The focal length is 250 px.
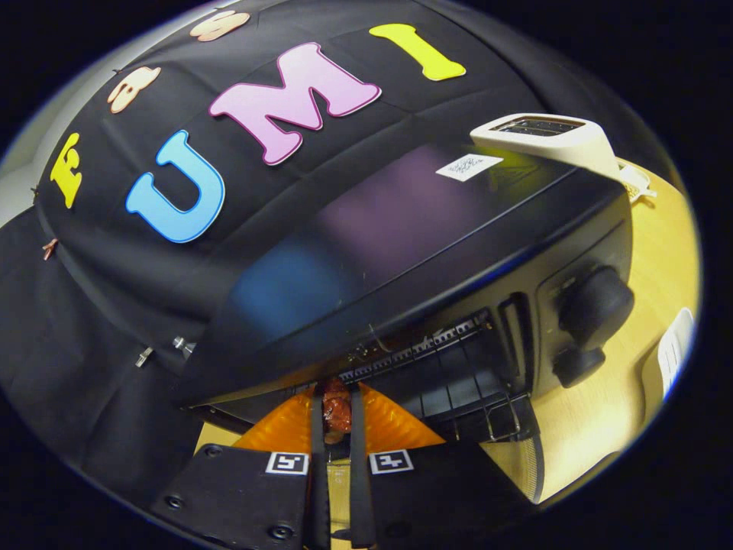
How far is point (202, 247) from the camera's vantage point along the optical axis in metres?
0.62

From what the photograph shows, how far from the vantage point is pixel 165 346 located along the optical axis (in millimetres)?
753

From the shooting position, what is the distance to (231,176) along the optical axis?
53.0 cm

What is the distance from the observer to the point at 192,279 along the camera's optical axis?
665mm

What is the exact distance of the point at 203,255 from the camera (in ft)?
2.09

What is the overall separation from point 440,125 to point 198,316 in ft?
3.36

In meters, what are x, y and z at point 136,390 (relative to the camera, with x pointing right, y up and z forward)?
(-0.943, -0.556, 0.587)

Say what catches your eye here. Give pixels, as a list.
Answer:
- black toaster oven (418, 230)
- wire rack (449, 374)
- white slot toaster (547, 137)
- light wooden table (602, 421)

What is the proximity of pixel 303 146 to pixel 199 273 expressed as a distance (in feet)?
1.77

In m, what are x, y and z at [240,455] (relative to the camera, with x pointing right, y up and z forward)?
(-0.040, -0.070, 0.054)

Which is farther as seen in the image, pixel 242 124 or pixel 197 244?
pixel 197 244

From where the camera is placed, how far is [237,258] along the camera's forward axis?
25.93 inches

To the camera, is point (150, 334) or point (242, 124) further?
point (150, 334)

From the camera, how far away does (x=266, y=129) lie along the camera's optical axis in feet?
1.55

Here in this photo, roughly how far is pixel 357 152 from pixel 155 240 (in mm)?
684

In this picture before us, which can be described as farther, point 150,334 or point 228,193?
point 150,334

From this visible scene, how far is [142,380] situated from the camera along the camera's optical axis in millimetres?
637

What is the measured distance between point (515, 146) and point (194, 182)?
28.23 inches
